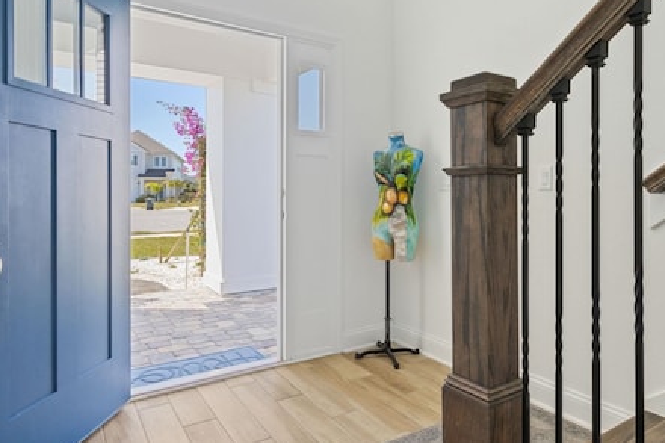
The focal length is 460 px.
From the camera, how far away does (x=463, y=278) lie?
1049mm

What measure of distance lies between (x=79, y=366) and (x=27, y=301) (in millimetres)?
432

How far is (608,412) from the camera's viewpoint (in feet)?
6.74

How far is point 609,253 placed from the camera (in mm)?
1997

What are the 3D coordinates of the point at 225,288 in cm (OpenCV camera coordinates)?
(-111, 69, 497)

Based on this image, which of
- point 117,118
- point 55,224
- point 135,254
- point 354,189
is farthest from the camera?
point 135,254

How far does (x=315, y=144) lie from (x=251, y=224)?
227 centimetres

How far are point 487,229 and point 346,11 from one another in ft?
8.35

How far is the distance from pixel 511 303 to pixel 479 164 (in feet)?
1.06

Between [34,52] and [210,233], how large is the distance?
3410 mm

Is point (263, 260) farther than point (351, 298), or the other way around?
point (263, 260)

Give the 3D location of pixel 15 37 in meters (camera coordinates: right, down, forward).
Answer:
(-1.16, -0.68, 1.75)

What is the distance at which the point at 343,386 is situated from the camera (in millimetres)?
2635

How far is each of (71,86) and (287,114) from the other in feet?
3.95

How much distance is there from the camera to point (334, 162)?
10.1 ft

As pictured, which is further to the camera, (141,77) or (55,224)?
(141,77)

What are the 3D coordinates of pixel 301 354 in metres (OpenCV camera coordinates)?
(-0.19, 0.85, 3.01)

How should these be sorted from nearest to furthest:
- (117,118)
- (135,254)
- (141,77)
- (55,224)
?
(55,224) → (117,118) → (141,77) → (135,254)

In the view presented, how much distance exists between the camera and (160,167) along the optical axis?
603 centimetres

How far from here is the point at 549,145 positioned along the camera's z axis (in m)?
2.24

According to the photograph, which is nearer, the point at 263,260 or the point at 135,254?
the point at 263,260

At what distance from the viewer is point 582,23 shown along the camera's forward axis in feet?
2.73

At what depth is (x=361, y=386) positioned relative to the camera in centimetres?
263
